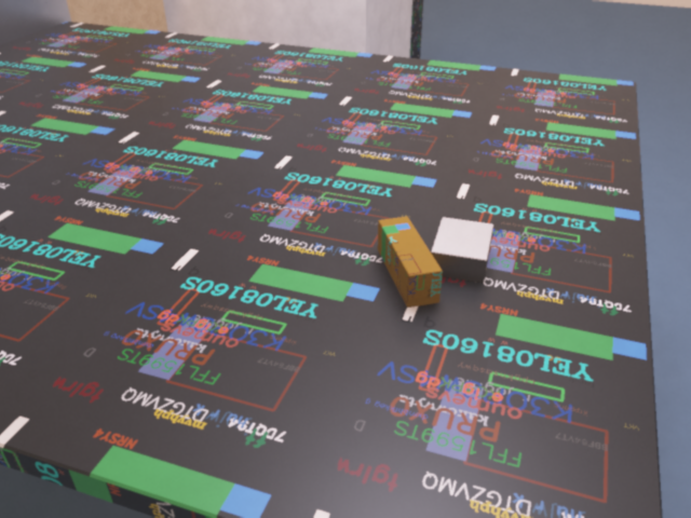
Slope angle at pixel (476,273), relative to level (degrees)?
90°
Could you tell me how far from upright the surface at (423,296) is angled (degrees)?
0°
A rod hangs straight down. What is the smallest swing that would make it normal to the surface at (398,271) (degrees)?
89°
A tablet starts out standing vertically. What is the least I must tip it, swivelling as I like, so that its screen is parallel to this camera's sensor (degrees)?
34°
